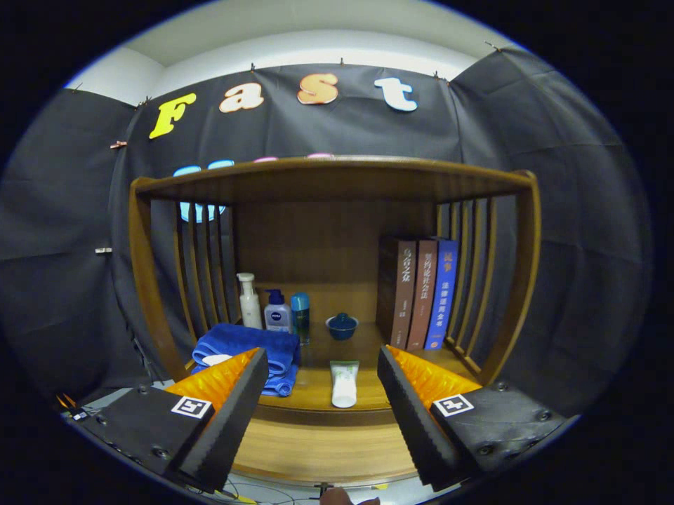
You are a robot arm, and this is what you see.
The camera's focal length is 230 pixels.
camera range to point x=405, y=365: 11.2 cm
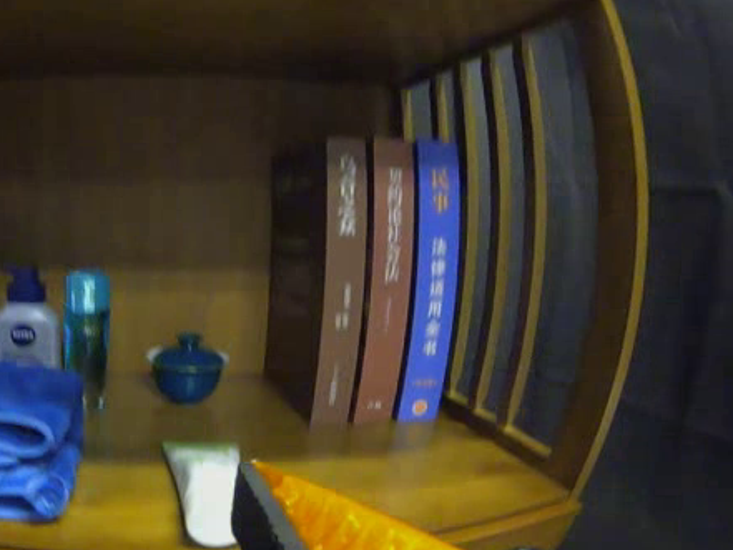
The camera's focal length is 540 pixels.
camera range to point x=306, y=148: 46.3 cm
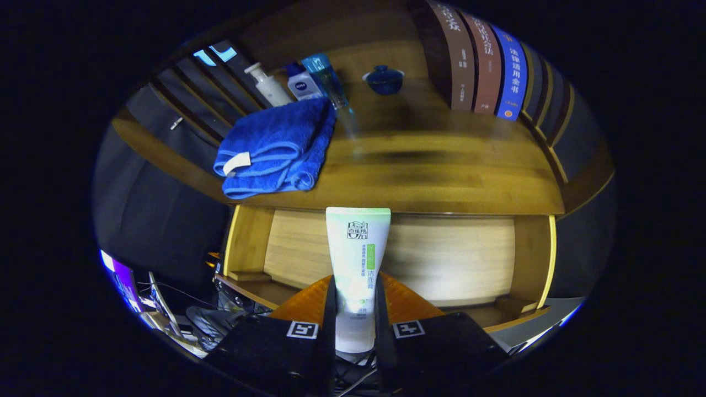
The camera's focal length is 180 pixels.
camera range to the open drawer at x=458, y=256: 23.7 cm
